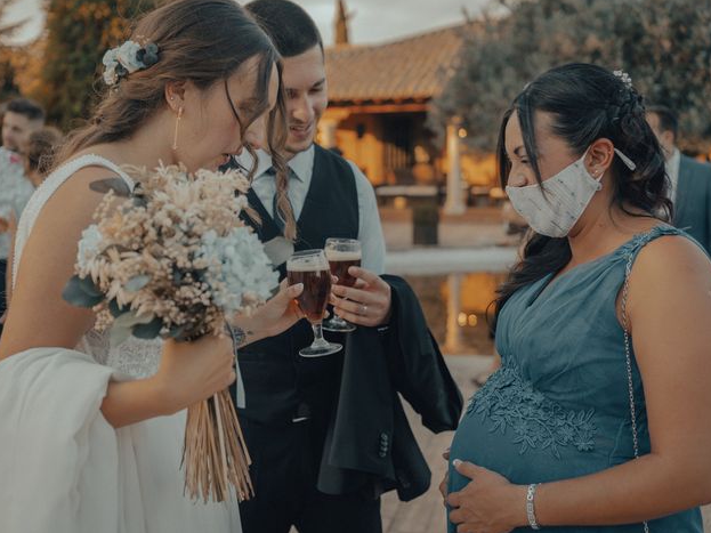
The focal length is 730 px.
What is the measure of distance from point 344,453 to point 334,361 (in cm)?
33

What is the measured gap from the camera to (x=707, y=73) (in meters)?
12.4

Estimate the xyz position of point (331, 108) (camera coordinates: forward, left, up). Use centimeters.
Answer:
(2642, 87, 574)

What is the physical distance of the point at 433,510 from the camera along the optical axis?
4.31 metres

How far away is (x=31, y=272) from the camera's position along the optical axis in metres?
1.51

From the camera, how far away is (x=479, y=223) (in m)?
23.1

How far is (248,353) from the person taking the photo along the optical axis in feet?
7.76

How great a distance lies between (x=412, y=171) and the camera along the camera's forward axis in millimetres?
27353

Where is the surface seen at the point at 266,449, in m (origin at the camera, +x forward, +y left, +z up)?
(2.33, 0.29, -0.59)

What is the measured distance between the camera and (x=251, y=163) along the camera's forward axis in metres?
2.59

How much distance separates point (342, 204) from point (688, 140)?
1192 cm

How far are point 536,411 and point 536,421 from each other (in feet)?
0.09

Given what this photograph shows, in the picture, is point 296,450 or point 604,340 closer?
point 604,340

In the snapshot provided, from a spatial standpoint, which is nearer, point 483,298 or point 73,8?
point 483,298

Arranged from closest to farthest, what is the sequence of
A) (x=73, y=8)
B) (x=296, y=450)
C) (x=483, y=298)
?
(x=296, y=450)
(x=483, y=298)
(x=73, y=8)

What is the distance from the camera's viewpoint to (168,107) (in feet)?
6.01

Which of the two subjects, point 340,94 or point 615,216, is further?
point 340,94

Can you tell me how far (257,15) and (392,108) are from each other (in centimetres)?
2412

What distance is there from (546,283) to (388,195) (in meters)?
24.4

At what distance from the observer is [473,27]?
15712 mm

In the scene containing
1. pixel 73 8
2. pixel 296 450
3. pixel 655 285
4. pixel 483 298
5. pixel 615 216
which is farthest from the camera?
pixel 73 8

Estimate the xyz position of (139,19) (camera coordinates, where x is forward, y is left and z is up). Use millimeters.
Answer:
(2066, 615, 702)

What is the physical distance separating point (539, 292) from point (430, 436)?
3.60 metres
